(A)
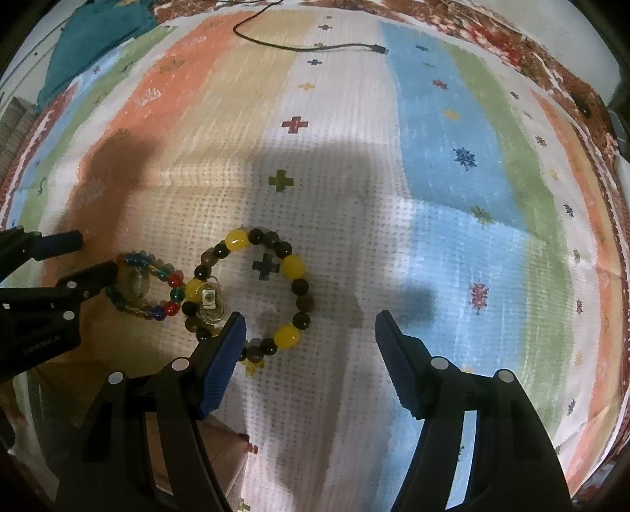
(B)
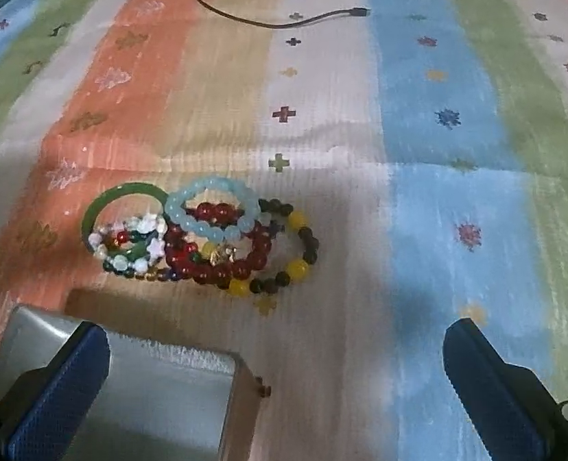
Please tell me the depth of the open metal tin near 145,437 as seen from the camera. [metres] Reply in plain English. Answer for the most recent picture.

Maybe 0.222 metres.

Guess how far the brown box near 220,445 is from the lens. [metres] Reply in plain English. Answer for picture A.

It's about 0.105 metres away.

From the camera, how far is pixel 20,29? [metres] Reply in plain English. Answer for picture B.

About 0.487 metres.

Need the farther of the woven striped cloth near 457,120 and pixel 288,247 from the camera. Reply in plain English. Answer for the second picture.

It would be the woven striped cloth near 457,120.

